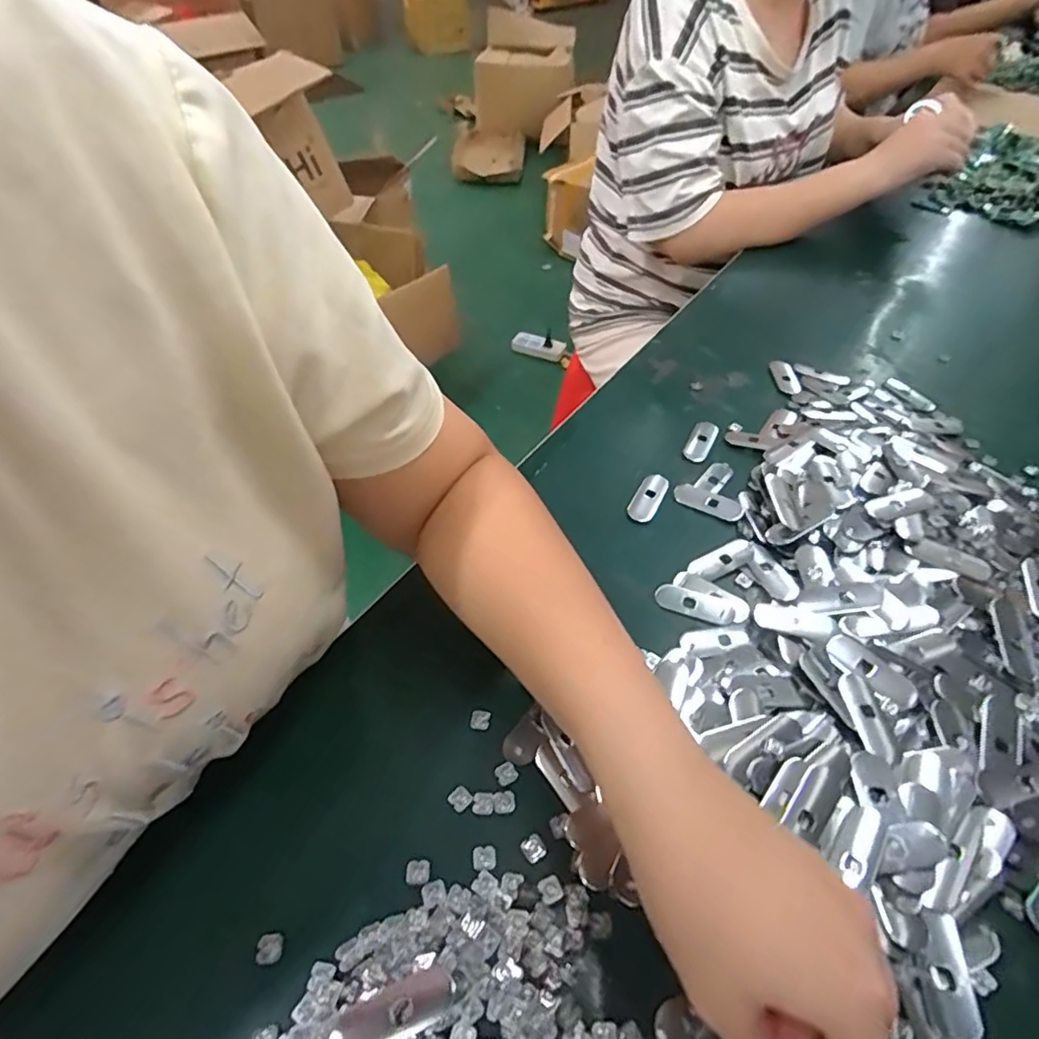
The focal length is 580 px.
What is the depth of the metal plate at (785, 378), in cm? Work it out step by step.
Edge pixels: (776, 360), (793, 395)
Real size ≈ 3.7 cm
Apparent size = √((793 − 776)² + (395 − 360)²) = 39 px
Distance from the camera = focal length × real size / apparent size = 580 × 3.7 / 39 = 55.0 cm
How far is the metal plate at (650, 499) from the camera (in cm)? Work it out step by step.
Edge pixels: (661, 476), (633, 522)
Real size ≈ 4.2 cm
Apparent size = √((661 − 633)² + (522 − 476)²) = 54 px
Distance from the camera = focal length × real size / apparent size = 580 × 4.2 / 54 = 45.1 cm
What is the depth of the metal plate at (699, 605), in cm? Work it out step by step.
Edge pixels: (654, 593), (735, 616)
Real size ≈ 5.5 cm
Apparent size = √((735 − 654)² + (616 − 593)²) = 84 px
Distance from the camera = focal length × real size / apparent size = 580 × 5.5 / 84 = 38.0 cm
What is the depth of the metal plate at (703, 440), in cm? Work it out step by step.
Edge pixels: (710, 422), (690, 462)
Real size ≈ 3.8 cm
Apparent size = √((710 − 690)² + (462 − 422)²) = 45 px
Distance from the camera = focal length × real size / apparent size = 580 × 3.8 / 45 = 49.0 cm
